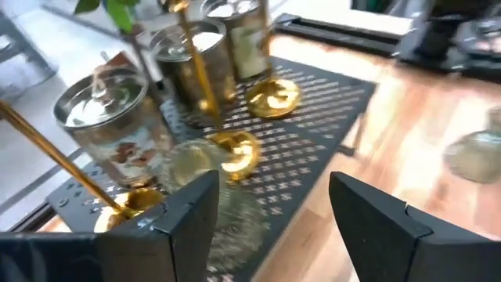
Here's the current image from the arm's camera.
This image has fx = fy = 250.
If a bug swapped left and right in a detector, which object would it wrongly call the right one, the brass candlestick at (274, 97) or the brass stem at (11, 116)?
the brass stem
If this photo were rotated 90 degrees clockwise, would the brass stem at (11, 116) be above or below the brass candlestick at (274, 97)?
above
